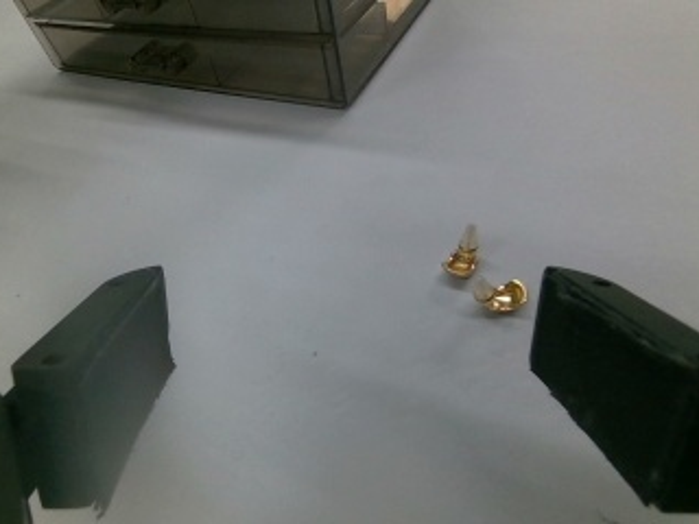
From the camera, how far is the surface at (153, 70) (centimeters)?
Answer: Roughly 27.2 cm
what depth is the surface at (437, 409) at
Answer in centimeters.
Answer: Roughly 13.8 cm
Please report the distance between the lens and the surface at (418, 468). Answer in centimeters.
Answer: Roughly 12.8 cm
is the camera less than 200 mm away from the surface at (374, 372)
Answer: Yes
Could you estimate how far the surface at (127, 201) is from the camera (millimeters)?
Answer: Roughly 216 mm
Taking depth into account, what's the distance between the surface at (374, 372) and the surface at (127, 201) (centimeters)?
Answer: Roughly 14.5 cm
